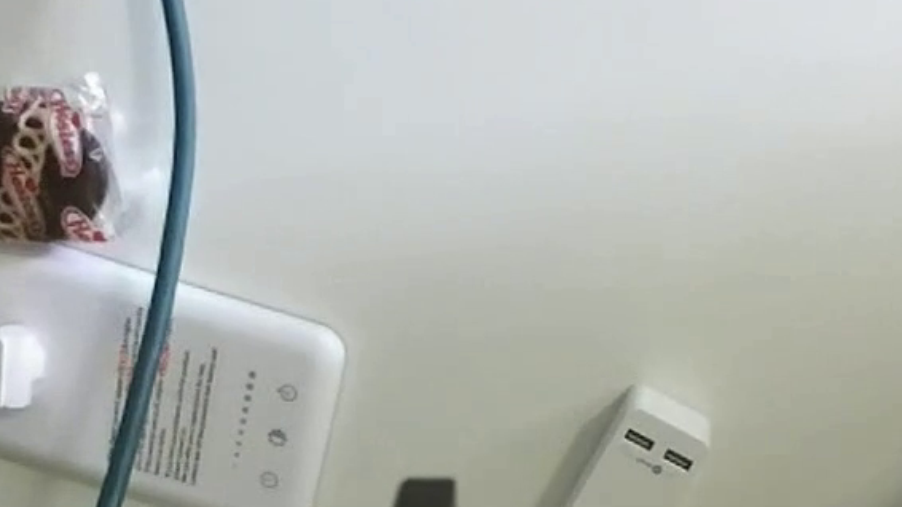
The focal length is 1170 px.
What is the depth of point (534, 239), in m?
0.516
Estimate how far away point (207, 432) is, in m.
0.561
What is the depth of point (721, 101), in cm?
48.4
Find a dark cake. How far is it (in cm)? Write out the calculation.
Position in the image: (29, 171)
Opposite edges: (22, 86), (29, 242)
Size in the image = √((29 − 22)² + (242 − 86)²) = 156 px
Real size ≈ 6.9 cm
Distance from the camera = focal length × real size ÷ size in the image = 1170 × 6.9 ÷ 156 = 51.8 cm
